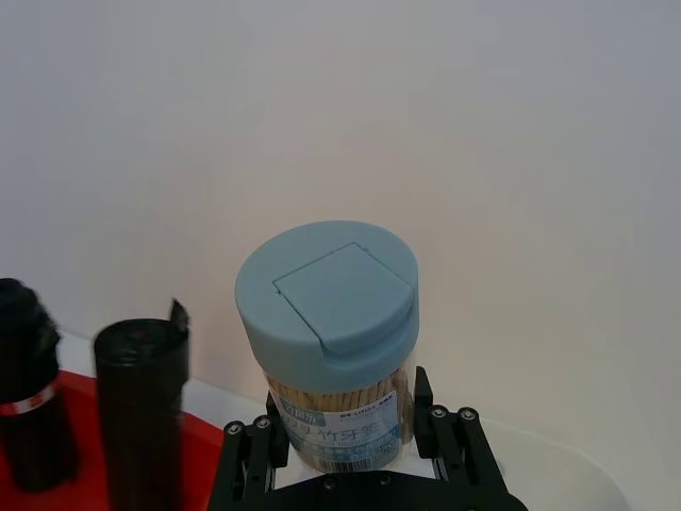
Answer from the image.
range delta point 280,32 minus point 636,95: 3.4 cm
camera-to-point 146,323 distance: 23.1 cm
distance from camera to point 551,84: 23.1 cm
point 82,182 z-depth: 34.6 cm
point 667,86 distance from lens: 21.7 cm
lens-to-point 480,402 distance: 34.1 cm
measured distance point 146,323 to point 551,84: 26.1 cm
